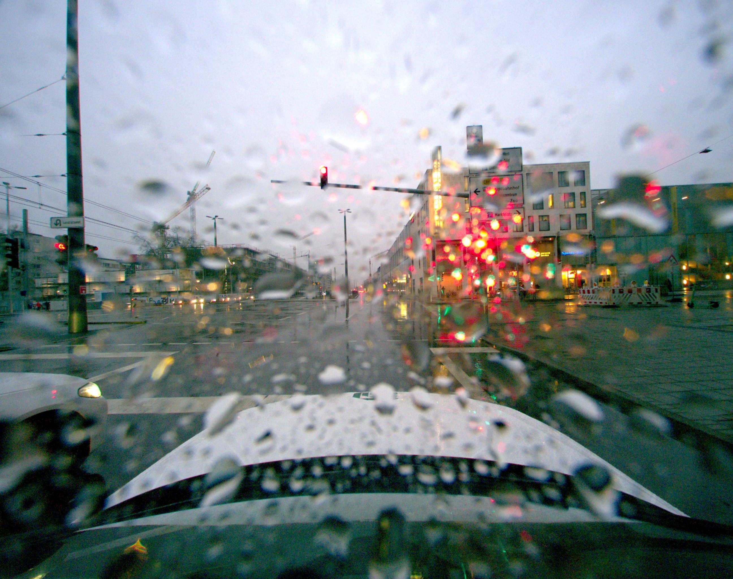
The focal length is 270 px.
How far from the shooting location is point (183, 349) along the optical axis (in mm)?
7145

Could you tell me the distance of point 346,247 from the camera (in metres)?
46.1

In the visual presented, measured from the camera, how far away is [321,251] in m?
39.3

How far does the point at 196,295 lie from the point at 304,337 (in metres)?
70.6

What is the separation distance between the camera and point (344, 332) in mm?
9515

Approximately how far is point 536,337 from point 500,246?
147 feet

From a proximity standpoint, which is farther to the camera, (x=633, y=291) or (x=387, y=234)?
(x=387, y=234)

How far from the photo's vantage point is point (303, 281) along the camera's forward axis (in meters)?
39.0

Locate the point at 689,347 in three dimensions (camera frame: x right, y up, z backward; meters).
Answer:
(6.52, -1.20, -5.63)

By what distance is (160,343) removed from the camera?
786 cm

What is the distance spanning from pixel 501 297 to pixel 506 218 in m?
18.7

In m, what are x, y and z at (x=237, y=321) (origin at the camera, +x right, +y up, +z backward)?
(-6.42, -1.59, -13.09)

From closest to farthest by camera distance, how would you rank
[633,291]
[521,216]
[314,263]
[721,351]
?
1. [721,351]
2. [521,216]
3. [633,291]
4. [314,263]

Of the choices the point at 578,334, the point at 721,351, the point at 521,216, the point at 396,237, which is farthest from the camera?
the point at 396,237

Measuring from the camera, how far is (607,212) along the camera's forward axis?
156 ft

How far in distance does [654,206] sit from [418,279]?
138 ft

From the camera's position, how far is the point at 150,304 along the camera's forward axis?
63427mm

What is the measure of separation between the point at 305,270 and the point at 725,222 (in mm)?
70622

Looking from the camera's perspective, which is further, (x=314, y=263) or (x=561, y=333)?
(x=314, y=263)

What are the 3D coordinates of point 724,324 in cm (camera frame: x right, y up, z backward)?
(1025, -106, -797)

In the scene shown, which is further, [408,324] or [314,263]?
[408,324]

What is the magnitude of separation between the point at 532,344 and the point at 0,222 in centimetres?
1664

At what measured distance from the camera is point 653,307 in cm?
1451
